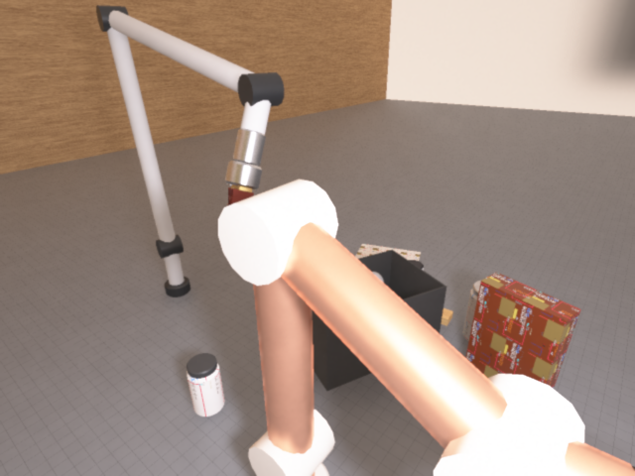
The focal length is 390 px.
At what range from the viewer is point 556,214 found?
165.0cm

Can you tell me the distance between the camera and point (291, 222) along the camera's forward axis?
0.372 meters

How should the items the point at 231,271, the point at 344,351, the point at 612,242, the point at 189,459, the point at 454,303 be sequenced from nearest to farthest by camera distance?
the point at 189,459, the point at 344,351, the point at 454,303, the point at 231,271, the point at 612,242

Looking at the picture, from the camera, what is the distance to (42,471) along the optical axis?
2.186 feet

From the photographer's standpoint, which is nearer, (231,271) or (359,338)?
(359,338)

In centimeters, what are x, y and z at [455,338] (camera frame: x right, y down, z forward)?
(34.1, 24.8, 95.6)

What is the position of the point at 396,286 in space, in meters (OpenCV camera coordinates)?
(0.210, 0.128, 1.032)

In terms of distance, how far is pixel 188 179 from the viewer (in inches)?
85.24

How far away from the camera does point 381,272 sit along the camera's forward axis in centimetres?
102.9

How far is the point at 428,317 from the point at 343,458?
348 mm

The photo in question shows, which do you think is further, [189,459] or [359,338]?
[189,459]

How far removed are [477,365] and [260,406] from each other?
18.44 inches

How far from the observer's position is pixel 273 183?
208.1 centimetres

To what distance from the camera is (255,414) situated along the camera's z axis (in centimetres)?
76.6

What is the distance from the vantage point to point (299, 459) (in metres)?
0.527

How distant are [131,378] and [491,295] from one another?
78.1cm

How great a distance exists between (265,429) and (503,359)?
489 mm
